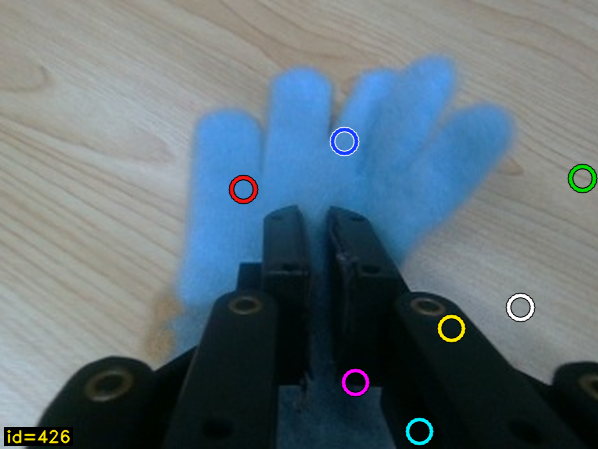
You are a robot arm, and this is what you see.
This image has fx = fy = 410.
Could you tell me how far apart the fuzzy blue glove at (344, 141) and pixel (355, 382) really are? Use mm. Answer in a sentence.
The 3D distance between the fuzzy blue glove at (344, 141) and pixel (355, 382) comes to 62 millimeters.
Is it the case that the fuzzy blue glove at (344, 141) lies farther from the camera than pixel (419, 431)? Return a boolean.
true
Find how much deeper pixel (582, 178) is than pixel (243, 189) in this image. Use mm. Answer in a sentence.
Pixel (582, 178) is more remote from the camera than pixel (243, 189) by 35 millimeters.
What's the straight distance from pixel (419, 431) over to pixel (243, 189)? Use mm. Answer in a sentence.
From pixel (419, 431) to pixel (243, 189) it is 63 millimeters.
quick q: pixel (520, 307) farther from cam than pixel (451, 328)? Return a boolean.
true
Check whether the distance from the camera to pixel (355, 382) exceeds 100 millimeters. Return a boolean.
false
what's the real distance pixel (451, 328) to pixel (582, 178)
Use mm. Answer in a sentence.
The segment joining pixel (451, 328) and pixel (582, 178) has a length of 99 millimeters.
